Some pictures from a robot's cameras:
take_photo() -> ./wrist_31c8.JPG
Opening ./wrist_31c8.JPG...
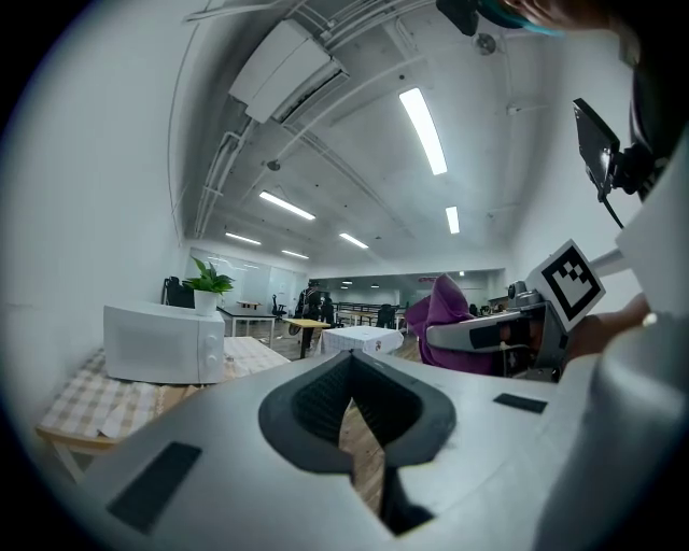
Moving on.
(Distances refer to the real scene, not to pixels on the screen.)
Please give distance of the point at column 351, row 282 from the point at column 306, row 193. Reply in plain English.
As the crow flies, the point at column 351, row 282 to the point at column 306, row 193 is 3.71 m.
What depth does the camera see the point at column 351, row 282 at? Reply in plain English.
The z-distance from the camera to the point at column 351, row 282 is 6.34 m.
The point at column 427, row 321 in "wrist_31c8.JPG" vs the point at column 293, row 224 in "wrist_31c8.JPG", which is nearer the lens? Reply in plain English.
Of the two, the point at column 427, row 321 in "wrist_31c8.JPG" and the point at column 293, row 224 in "wrist_31c8.JPG", the one nearest the camera is the point at column 427, row 321 in "wrist_31c8.JPG".
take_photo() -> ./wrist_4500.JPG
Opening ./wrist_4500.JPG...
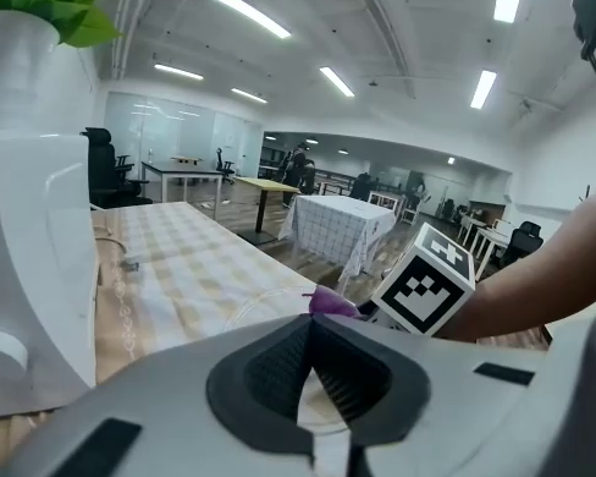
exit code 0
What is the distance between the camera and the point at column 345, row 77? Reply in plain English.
The depth of the point at column 345, row 77 is 3.55 m.
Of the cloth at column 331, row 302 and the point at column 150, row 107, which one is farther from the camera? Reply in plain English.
Between the cloth at column 331, row 302 and the point at column 150, row 107, the one that lies farther from the camera is the point at column 150, row 107.
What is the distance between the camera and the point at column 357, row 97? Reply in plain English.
The point at column 357, row 97 is at a depth of 3.93 m.
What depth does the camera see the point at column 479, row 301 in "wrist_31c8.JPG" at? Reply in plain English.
The camera's distance to the point at column 479, row 301 in "wrist_31c8.JPG" comes out to 4.75 m.
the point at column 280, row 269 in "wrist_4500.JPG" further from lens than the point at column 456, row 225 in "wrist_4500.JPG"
Nope
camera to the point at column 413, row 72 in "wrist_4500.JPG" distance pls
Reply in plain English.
Judging by eye, the point at column 413, row 72 in "wrist_4500.JPG" is 2.42 m from the camera.
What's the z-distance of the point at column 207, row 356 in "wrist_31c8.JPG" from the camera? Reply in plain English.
The camera's distance to the point at column 207, row 356 in "wrist_31c8.JPG" comes out to 0.43 m.
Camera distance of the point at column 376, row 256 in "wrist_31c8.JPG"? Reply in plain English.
The camera depth at the point at column 376, row 256 in "wrist_31c8.JPG" is 5.71 m.
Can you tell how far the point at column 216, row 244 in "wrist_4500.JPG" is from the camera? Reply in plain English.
The range from the camera to the point at column 216, row 244 in "wrist_4500.JPG" is 0.50 m.
